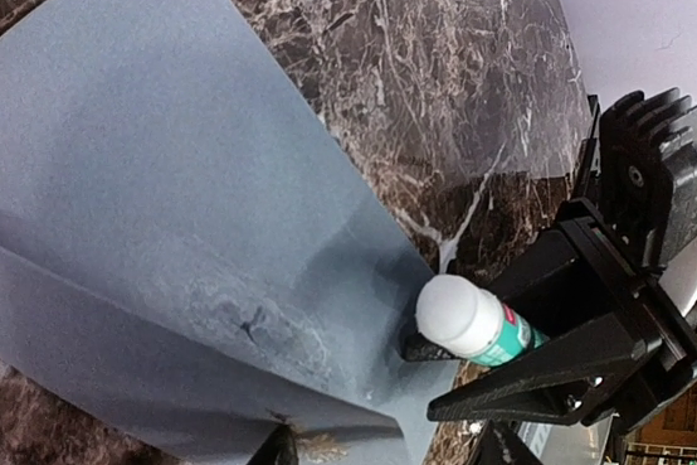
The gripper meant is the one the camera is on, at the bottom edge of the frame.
Operator check: the grey-blue paper seen at [204, 279] left or right of TCP?
The grey-blue paper seen at [204, 279] is positioned to the gripper's left.
Along the direction of approach, how far does the grey-blue paper seen at [204, 279] lie ahead of the tips in cm?
The fingertips would come level with the grey-blue paper seen at [204, 279] after a forward move of 2.7 cm.
In the tool frame, what's the up-or-down component of the offset to the grey-blue paper seen at [204, 279] from the tool axis in cm?
In the eye-in-hand camera, the up/down gap between the gripper's aim and the grey-blue paper seen at [204, 279] is 2.8 cm up.
